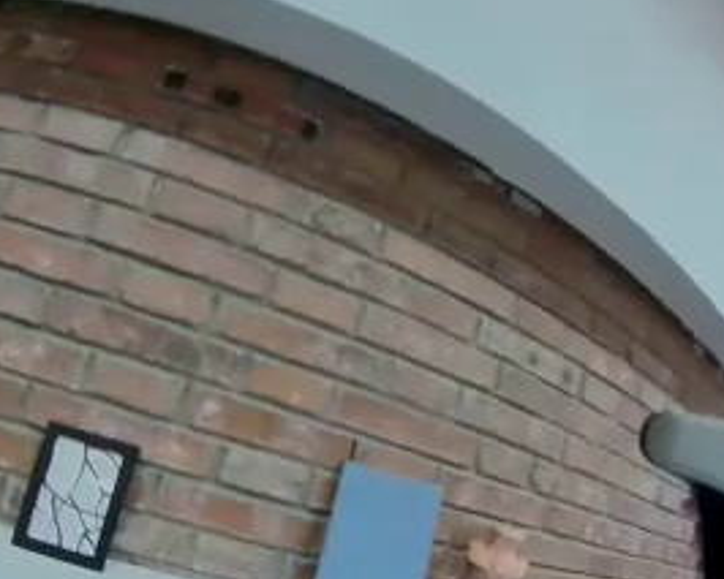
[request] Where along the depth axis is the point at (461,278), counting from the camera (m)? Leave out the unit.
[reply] 0.620
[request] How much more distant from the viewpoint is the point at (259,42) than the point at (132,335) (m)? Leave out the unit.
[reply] 0.086
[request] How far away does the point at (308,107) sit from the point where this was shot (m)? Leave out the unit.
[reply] 0.587
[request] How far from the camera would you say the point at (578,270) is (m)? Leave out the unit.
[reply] 0.727
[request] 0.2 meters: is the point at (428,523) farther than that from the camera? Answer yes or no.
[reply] yes
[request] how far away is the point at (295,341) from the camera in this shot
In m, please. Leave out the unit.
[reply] 0.501
